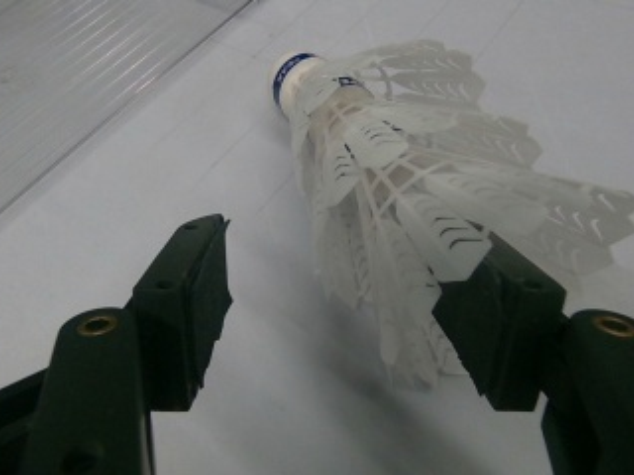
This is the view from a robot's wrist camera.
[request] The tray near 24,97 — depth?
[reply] 0.205 metres
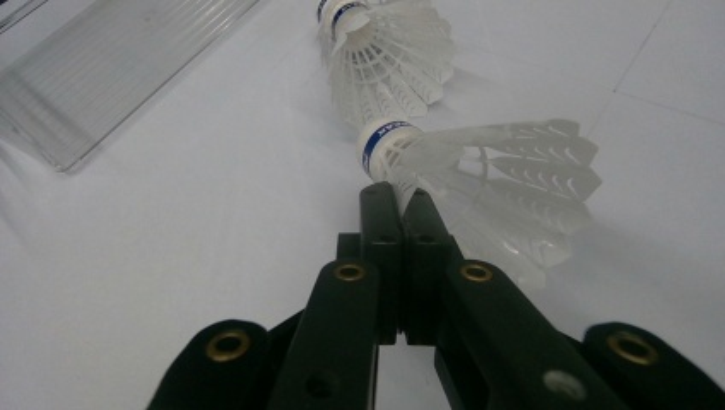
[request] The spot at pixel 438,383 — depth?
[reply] 0.136 metres
